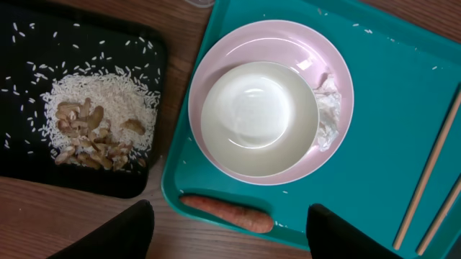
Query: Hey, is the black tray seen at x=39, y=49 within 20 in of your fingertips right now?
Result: Yes
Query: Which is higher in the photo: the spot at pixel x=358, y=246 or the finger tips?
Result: The finger tips are higher in the photo.
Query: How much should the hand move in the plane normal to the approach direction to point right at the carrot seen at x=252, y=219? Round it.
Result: For a straight-on approach to the carrot seen at x=252, y=219, shift the end effector 1 in right and 6 in down.
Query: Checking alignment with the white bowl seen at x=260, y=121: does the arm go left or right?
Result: Compared with the jaws, the white bowl seen at x=260, y=121 is off to the right.
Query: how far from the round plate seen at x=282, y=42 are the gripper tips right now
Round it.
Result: The gap from the gripper tips to the round plate seen at x=282, y=42 is around 8 in.
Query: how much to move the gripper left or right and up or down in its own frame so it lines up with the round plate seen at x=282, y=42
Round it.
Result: Aligning the claw with the round plate seen at x=282, y=42 in the end effector's frame takes 2 in right and 2 in up.
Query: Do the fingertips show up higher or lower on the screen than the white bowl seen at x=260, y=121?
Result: The fingertips are lower in the photo.
